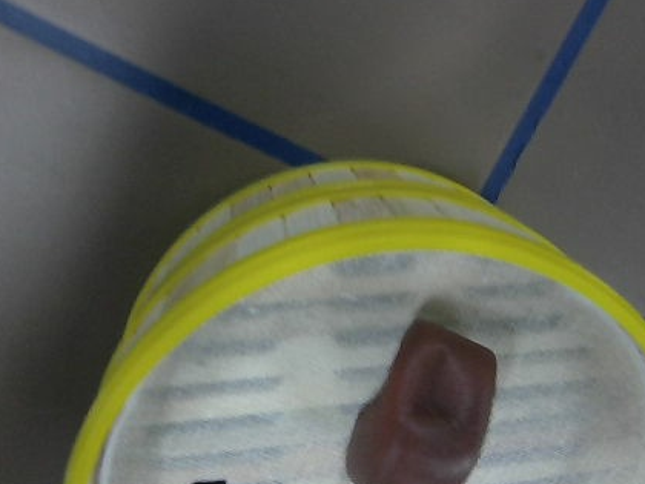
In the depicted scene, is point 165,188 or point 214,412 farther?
point 165,188

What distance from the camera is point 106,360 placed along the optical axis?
13.51 inches

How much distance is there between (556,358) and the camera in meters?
0.267

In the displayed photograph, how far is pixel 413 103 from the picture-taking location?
323 mm

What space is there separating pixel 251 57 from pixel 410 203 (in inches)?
4.38

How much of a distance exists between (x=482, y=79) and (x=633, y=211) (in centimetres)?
10.5

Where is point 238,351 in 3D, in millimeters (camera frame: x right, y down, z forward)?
(-29, 38, 254)

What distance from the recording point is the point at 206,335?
0.815 ft

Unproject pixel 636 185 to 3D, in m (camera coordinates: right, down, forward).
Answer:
(0.157, -0.028, 0.342)

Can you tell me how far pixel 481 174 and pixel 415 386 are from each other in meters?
0.140

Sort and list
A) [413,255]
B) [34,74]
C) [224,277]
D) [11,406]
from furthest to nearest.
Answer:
[11,406], [34,74], [413,255], [224,277]

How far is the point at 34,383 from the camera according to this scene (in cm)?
34.4

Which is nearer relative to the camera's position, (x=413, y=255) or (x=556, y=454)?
(x=413, y=255)

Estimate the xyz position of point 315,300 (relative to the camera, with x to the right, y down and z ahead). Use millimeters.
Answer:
(-2, 21, 252)

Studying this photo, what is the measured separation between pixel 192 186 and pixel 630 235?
217 millimetres

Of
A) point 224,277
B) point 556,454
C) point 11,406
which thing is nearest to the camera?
point 224,277

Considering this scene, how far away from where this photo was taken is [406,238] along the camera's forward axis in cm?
21.3

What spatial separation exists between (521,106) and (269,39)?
0.120 m

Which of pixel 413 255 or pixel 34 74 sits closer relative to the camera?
pixel 413 255

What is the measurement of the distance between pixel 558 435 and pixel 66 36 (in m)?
0.258

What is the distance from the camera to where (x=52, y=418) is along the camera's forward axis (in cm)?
34.9

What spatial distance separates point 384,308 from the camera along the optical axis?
0.256 m

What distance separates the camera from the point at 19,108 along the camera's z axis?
31.0 cm
